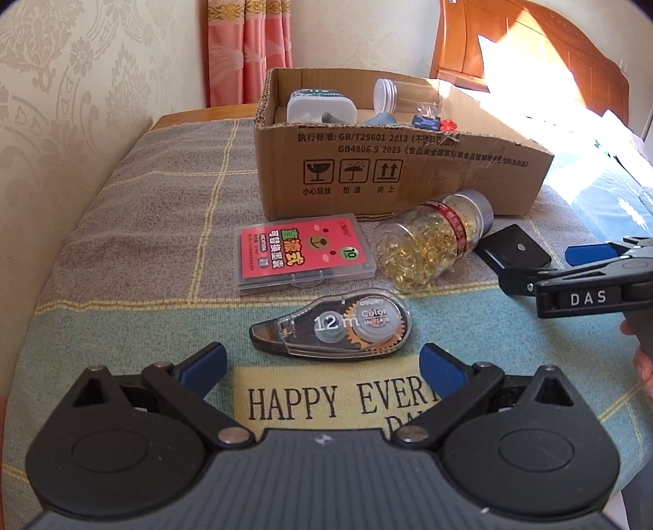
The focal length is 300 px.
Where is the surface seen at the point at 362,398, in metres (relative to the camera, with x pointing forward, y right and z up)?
(0.143, 0.020, -0.062)

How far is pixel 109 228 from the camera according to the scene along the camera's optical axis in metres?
0.205

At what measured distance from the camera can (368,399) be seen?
0.143m

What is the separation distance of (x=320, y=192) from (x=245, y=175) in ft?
0.328

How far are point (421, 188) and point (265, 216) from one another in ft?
0.386

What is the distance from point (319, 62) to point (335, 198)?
1.299 meters

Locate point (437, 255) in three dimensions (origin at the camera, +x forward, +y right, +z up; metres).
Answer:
(0.169, 0.066, 0.011)

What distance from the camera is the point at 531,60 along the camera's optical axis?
3.100ft

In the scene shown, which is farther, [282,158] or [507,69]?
[507,69]

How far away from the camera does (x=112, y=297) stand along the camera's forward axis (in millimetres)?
169

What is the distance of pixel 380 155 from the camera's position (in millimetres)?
188

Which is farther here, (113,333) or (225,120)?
(225,120)

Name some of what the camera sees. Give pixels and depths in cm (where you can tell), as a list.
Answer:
- cardboard box [391, 171]: 19.9 cm
- correction tape dispenser [333, 328]: 15.8 cm
- checked cloth [135, 228]: 20.7 cm
- wallpapered wall [61, 102]
- red refill case [304, 254]: 19.1 cm
- capsule bottle [432, 242]: 16.7 cm

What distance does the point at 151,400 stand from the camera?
8.0cm

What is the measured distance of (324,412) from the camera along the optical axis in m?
0.138

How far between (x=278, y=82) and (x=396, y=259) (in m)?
0.310

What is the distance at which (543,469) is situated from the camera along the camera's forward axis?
0.128 ft

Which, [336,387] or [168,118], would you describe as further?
[168,118]
